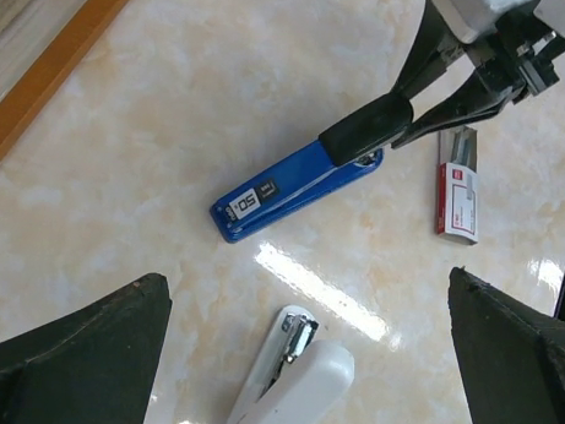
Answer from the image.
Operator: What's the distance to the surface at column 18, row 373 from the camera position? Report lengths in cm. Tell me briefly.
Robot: Around 7.6 centimetres.
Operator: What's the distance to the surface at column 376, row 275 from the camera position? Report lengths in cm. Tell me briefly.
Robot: Around 38.7 centimetres.
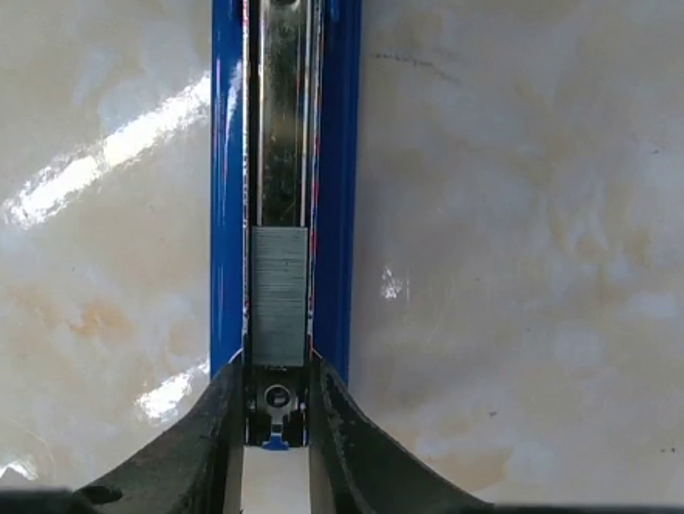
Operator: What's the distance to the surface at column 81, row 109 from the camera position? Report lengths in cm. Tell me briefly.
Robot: Around 14.4 centimetres.
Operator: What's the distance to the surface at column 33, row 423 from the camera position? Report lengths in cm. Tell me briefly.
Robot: Around 16.5 centimetres.
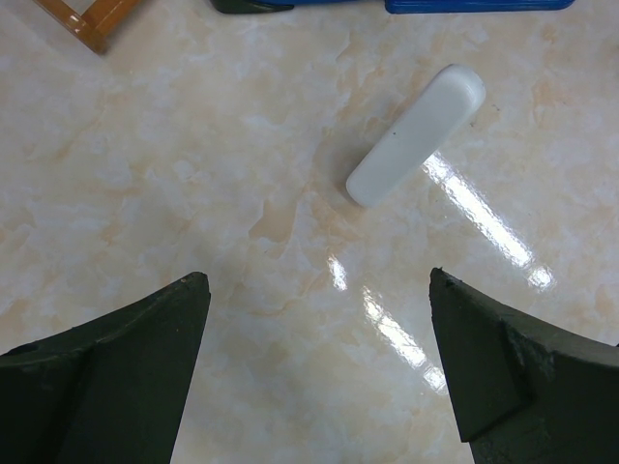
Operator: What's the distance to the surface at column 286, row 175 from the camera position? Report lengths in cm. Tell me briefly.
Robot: Around 28.6 centimetres.
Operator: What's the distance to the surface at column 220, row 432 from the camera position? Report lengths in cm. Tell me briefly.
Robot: Around 27.5 centimetres.
